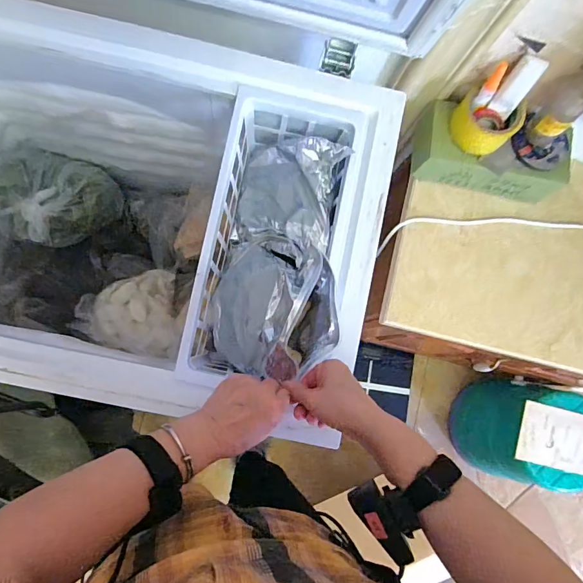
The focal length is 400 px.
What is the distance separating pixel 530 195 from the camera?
828 millimetres

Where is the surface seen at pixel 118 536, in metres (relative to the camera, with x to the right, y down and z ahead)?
(-0.141, 0.199, 0.293)

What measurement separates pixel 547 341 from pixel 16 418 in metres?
1.03

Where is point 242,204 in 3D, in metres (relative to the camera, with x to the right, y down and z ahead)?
(-0.079, -0.129, 0.634)

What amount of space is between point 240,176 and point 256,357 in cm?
28.8

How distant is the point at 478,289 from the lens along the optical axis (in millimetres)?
810

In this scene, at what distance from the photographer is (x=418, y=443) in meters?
0.37

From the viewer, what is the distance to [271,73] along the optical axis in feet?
1.98

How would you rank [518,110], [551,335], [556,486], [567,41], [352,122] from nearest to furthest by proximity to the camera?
1. [352,122]
2. [567,41]
3. [518,110]
4. [551,335]
5. [556,486]

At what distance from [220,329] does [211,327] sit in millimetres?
15

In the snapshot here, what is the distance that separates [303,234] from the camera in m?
0.58

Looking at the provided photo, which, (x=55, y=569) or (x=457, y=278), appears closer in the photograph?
(x=55, y=569)

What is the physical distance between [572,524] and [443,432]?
542mm

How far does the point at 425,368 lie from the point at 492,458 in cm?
32.4

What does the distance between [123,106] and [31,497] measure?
1.977 feet

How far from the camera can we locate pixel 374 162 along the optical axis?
0.59m

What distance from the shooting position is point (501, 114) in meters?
0.73

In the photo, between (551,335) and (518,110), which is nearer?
(518,110)

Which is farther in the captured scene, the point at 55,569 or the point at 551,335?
the point at 551,335

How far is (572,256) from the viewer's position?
0.85 m

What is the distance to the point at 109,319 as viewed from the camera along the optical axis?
2.453 ft

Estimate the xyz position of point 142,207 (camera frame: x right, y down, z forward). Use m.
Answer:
(-0.341, -0.186, 0.911)

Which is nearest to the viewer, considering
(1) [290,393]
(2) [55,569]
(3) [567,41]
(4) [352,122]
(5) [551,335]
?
(2) [55,569]
